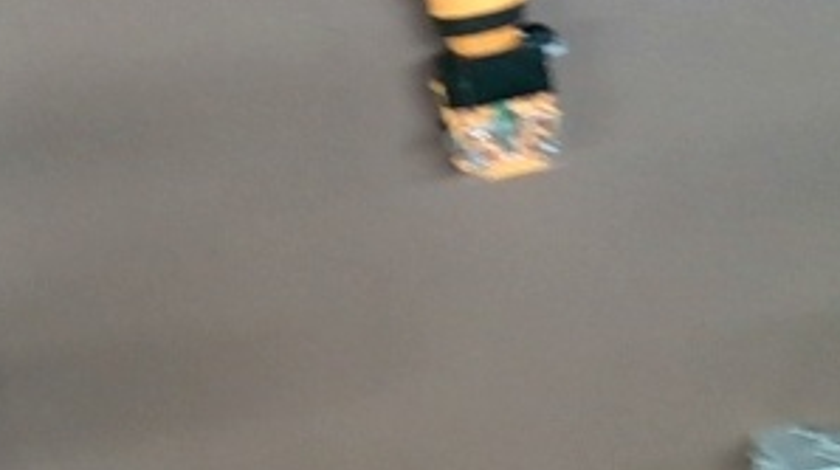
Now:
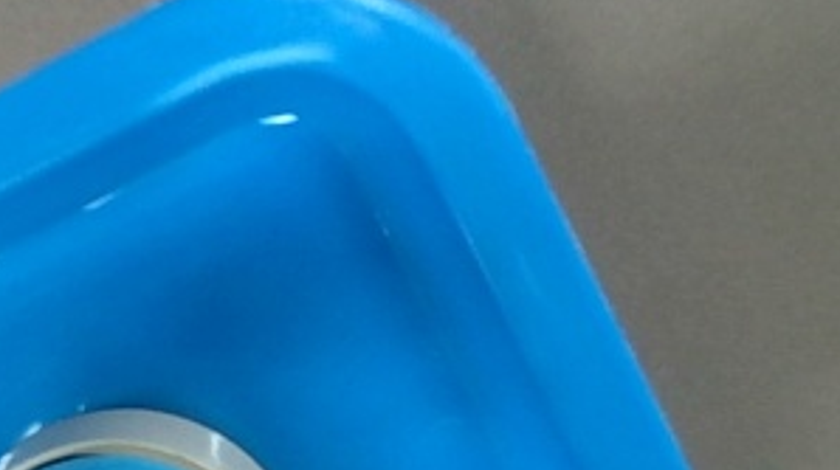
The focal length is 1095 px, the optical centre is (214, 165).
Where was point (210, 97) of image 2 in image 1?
out of view
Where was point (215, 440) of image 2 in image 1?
out of view
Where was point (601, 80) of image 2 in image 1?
out of view
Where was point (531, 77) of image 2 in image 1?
out of view
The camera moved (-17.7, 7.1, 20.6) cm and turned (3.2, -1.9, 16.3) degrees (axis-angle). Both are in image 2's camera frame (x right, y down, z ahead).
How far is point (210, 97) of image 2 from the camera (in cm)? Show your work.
Same point in image 1: out of view, so can't triangulate
Depth ≈ 16.4 cm
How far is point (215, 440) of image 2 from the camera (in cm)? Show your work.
Same point in image 1: out of view, so can't triangulate
Depth ≈ 19.5 cm
